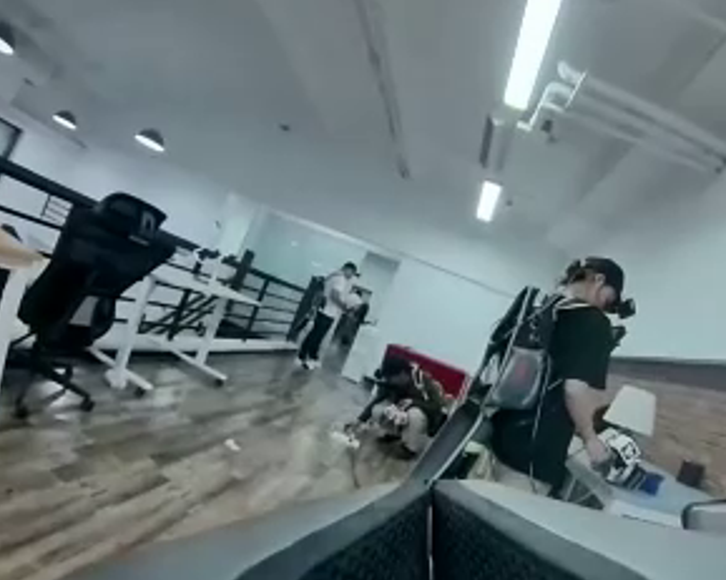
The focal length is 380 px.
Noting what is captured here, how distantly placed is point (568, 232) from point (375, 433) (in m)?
3.640

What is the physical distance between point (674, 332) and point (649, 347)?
294mm

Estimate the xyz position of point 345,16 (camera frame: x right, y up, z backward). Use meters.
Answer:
(-0.225, 2.483, -3.073)

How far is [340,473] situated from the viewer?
2.328 metres

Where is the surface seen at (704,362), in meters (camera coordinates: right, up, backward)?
(1.864, -0.403, -1.582)

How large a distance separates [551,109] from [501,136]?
2.434ft

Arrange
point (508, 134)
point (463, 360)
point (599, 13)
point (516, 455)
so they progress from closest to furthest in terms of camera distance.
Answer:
point (516, 455), point (599, 13), point (508, 134), point (463, 360)

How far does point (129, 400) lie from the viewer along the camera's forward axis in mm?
2114

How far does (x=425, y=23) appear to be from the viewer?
110.37 inches

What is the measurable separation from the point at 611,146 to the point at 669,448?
2.632 meters

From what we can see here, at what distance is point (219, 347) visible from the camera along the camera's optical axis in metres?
4.083

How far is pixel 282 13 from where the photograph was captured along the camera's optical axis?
10.911 ft

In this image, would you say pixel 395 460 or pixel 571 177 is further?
pixel 571 177

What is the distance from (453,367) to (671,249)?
3205 mm

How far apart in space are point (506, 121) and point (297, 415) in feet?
9.690

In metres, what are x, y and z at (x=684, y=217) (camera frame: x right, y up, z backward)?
(2.366, 0.569, -2.220)

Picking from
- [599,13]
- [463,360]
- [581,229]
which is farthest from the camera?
[463,360]

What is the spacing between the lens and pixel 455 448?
1.142 m

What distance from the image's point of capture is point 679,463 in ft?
5.176

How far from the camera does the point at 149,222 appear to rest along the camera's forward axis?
1.520m

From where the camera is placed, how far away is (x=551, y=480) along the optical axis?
1049 millimetres

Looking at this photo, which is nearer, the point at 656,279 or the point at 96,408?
the point at 96,408

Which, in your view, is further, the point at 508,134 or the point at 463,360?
the point at 463,360
